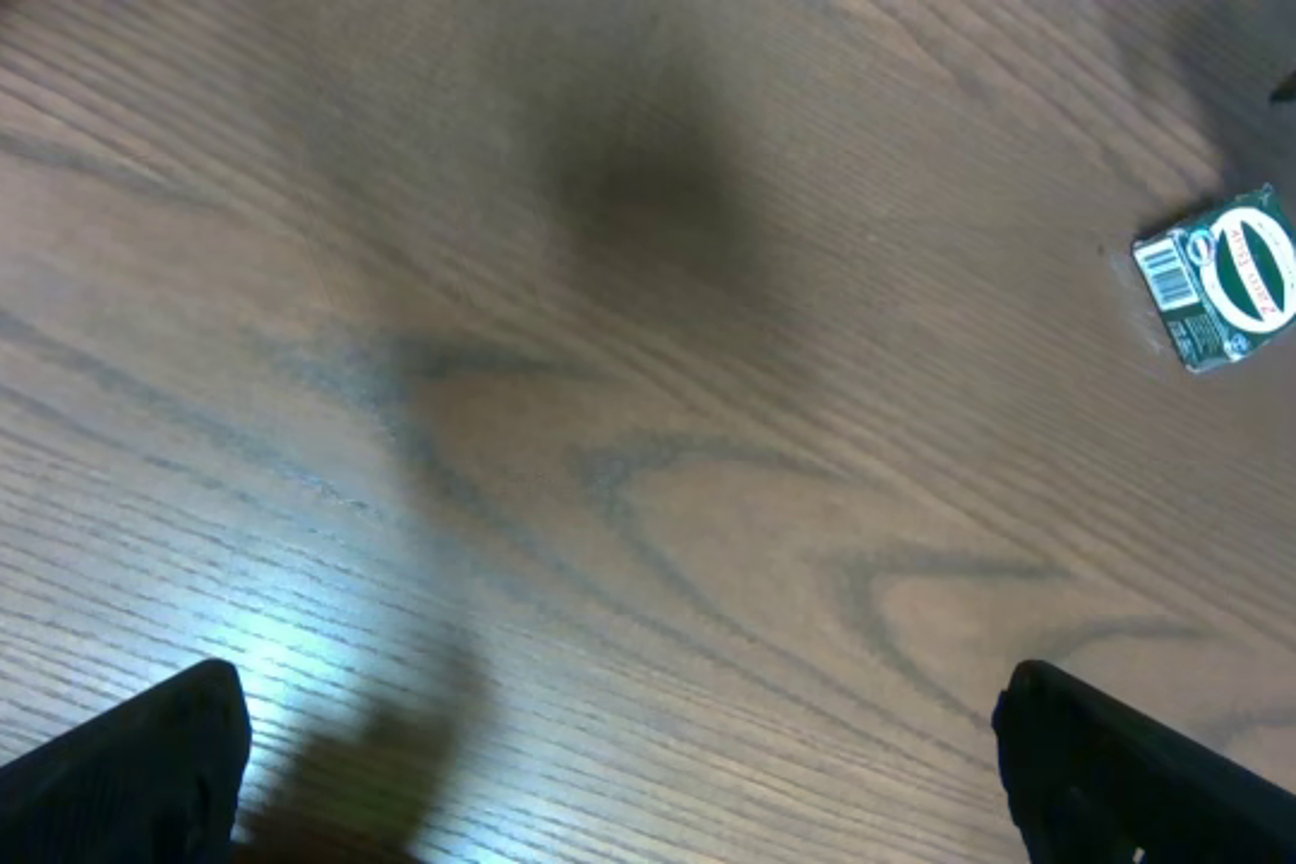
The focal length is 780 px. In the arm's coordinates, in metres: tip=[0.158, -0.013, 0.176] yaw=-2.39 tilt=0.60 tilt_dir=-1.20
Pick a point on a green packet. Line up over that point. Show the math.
Green packet: at (1225, 267)
Spot straight below the gripper: (479, 574)
Offset right in the picture ~ 0.313 m
Offset up in the picture ~ 0.131 m
Picture right, in the arm's axes = (cos(yaw), sin(yaw)) = (cos(-2.39), sin(-2.39)) = (-0.731, -0.683)
Picture up, in the arm's axes = (-sin(yaw), cos(yaw)) = (0.683, -0.731)
Move = offset right * picture right + offset up * picture up = 0.313 * (-0.731, -0.683) + 0.131 * (0.683, -0.731) = (-0.139, -0.310) m
New position = tip + move = (0.158, -0.013) + (-0.139, -0.310) = (0.019, -0.323) m
Distance to move = sqrt((-0.139)**2 + (-0.310)**2) = 0.340 m
Already lined up (within 0.02 m)? 0.340 >= 0.02, so no
